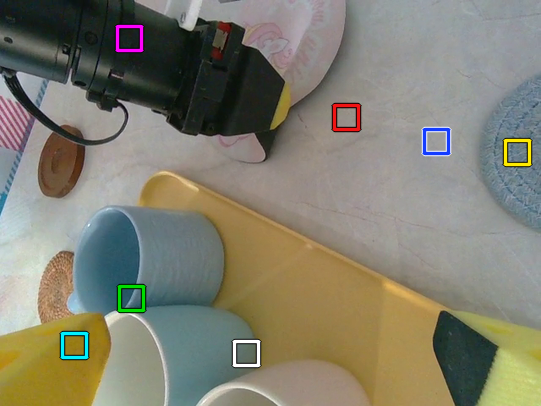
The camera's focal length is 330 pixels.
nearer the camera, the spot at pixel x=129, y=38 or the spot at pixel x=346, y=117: the spot at pixel x=129, y=38
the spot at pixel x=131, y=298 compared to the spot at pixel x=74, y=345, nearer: the spot at pixel x=74, y=345
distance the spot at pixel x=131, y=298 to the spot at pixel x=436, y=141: 23 cm
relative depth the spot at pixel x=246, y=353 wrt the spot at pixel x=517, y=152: 6 cm
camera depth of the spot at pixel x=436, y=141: 22 cm
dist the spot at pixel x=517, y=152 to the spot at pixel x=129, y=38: 23 cm
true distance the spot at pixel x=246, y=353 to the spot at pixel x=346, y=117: 20 cm
